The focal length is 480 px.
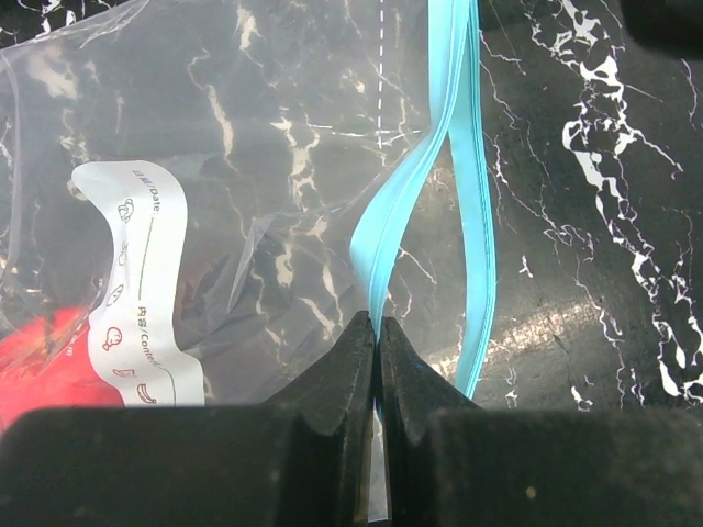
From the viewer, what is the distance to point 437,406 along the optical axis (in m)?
0.078

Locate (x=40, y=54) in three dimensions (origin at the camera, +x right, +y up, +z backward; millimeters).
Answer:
(-197, 133, -313)

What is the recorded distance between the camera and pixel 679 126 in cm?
31.9

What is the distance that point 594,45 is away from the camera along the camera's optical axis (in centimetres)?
32.1

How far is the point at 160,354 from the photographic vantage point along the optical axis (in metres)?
0.305

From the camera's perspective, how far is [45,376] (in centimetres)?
29.6

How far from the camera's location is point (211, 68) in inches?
12.39

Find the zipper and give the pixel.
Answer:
(472, 165)

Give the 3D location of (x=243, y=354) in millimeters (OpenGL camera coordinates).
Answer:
(-68, -58, -307)

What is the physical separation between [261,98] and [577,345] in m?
0.267

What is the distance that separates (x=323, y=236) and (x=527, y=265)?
0.452 feet

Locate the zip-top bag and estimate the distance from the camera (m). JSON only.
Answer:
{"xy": [255, 143], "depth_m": 0.313}

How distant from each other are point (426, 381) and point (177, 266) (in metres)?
0.253

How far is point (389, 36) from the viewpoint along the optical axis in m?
0.318

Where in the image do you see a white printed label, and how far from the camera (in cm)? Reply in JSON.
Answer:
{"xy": [141, 284], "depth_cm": 30.8}

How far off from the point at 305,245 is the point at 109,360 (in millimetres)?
139

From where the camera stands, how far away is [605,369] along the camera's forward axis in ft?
1.017

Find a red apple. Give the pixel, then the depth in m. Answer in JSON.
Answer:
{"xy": [24, 373], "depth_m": 0.298}
